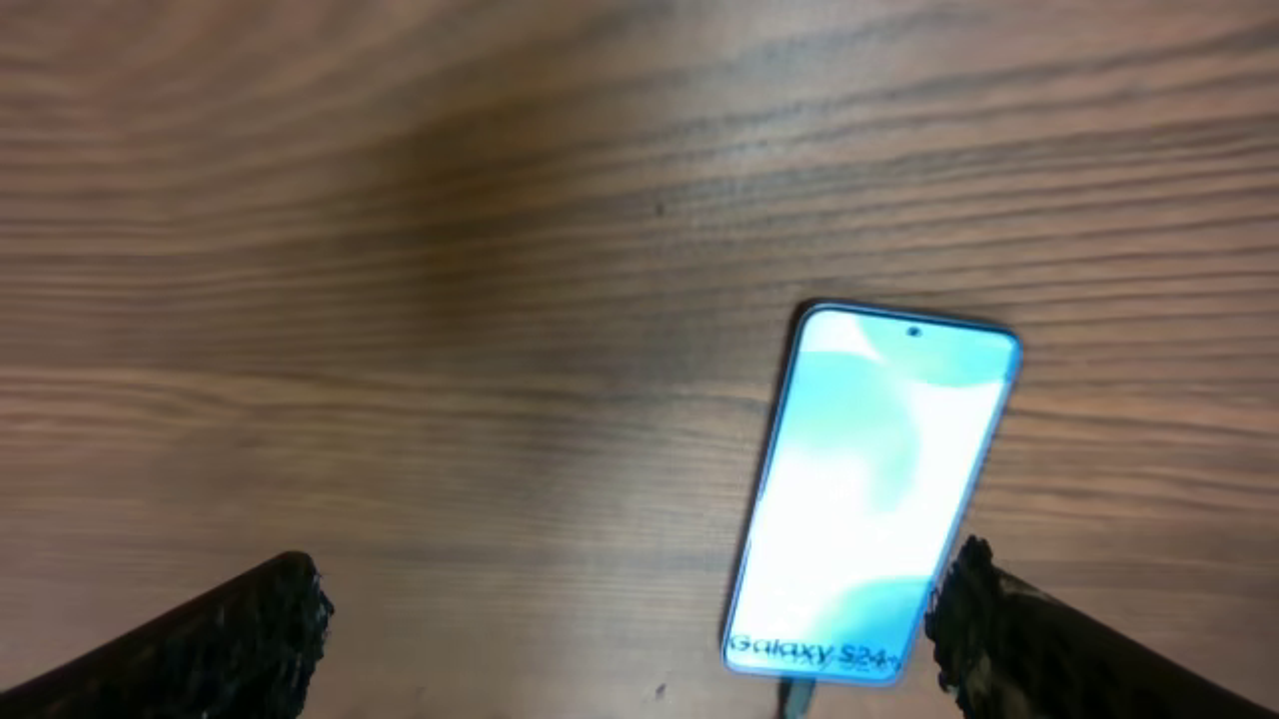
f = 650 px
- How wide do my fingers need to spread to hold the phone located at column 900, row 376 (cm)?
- Roughly 7.6 cm.
